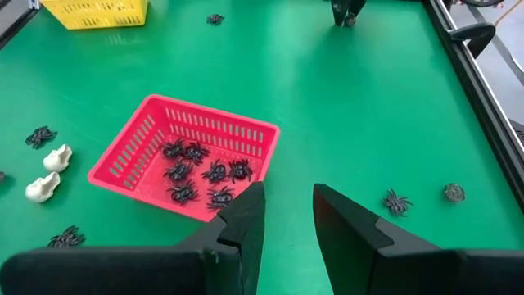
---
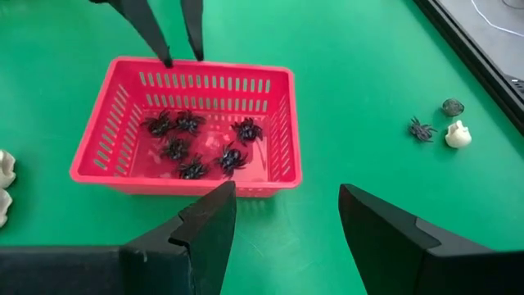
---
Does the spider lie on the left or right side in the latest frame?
right
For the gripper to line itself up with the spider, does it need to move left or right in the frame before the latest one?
right
